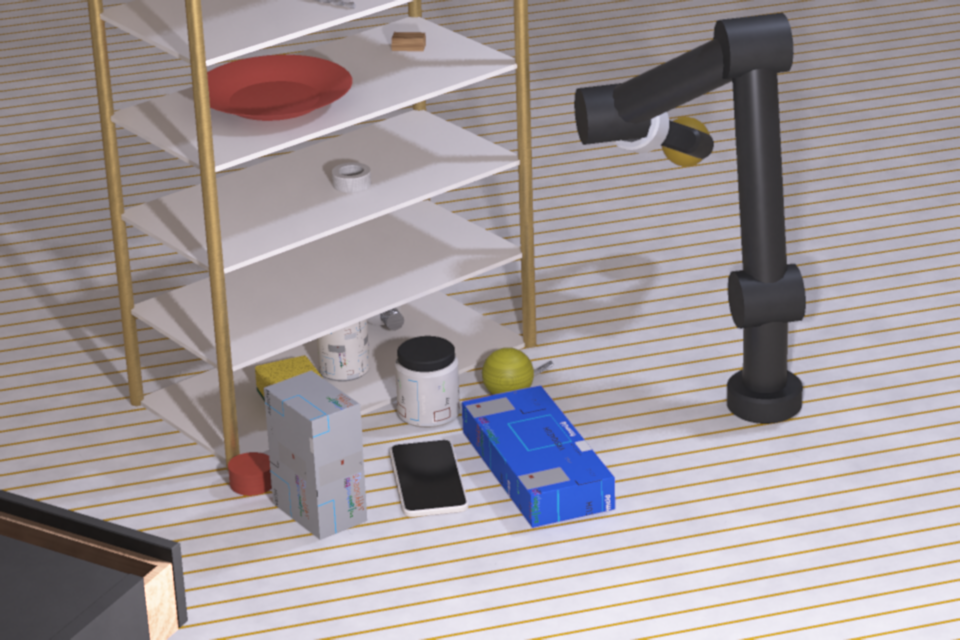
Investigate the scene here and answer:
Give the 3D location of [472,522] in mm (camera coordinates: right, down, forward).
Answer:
(-9, 238, 3163)

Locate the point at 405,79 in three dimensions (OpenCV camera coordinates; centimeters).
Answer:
(-9.2, -29.7, 332.1)

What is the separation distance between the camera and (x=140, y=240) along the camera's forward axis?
3864 mm

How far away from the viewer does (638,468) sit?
10.694 ft

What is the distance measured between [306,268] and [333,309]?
0.404 feet

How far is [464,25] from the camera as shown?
4560 mm

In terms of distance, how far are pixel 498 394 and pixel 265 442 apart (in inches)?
11.62

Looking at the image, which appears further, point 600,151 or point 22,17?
point 22,17

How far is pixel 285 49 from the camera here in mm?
4491

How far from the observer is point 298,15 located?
3162 millimetres

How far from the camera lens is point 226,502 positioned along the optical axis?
322.1cm

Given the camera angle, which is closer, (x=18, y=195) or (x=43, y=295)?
(x=43, y=295)

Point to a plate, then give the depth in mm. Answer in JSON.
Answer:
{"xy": [276, 86], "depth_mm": 3304}

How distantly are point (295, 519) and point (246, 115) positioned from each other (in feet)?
1.580

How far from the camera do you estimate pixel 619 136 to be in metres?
3.328

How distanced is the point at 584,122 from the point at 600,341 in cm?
35.5

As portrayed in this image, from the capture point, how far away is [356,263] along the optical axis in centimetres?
346.7

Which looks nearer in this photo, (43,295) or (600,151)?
(43,295)

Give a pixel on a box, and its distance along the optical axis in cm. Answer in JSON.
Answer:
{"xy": [316, 454], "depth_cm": 308.7}
